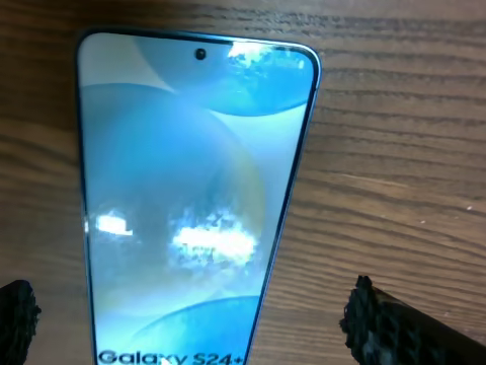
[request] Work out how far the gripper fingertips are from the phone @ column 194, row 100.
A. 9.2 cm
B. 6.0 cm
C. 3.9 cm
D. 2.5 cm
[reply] B
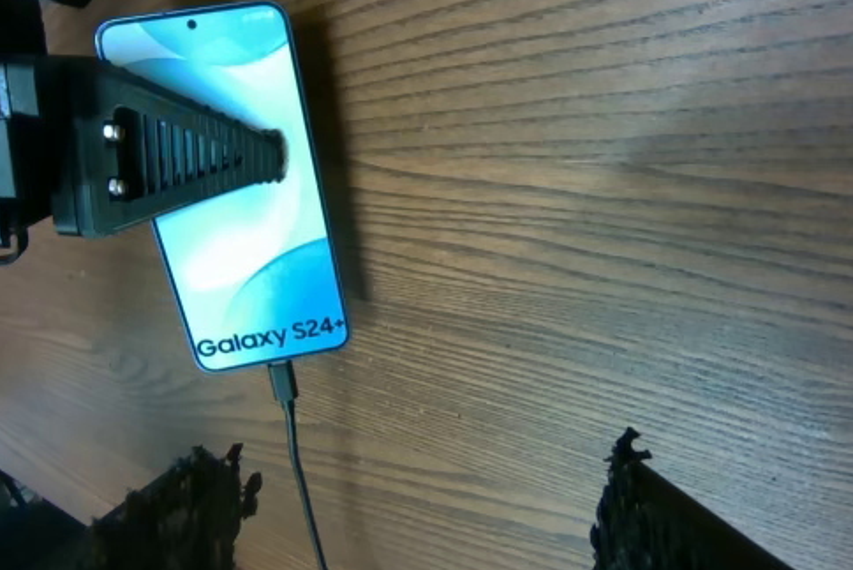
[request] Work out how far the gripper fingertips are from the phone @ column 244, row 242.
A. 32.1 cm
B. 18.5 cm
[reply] B
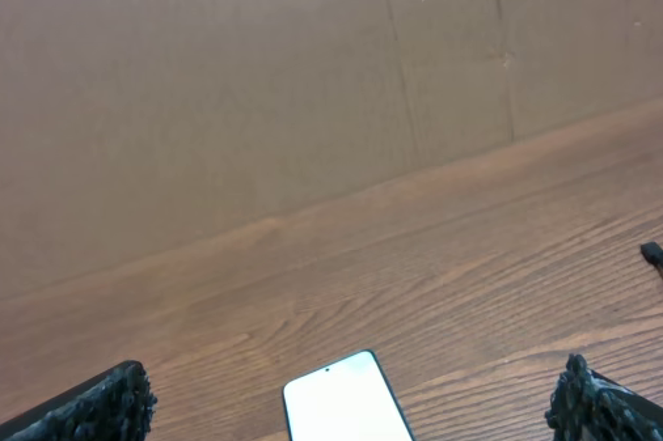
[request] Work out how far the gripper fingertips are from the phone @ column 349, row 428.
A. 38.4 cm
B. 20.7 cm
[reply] B
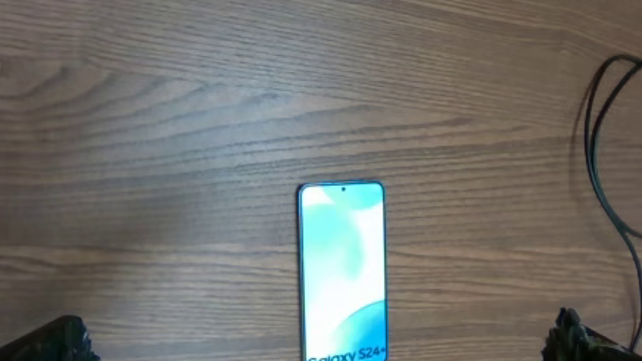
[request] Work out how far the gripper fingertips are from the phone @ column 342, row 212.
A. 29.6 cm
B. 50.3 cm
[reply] A
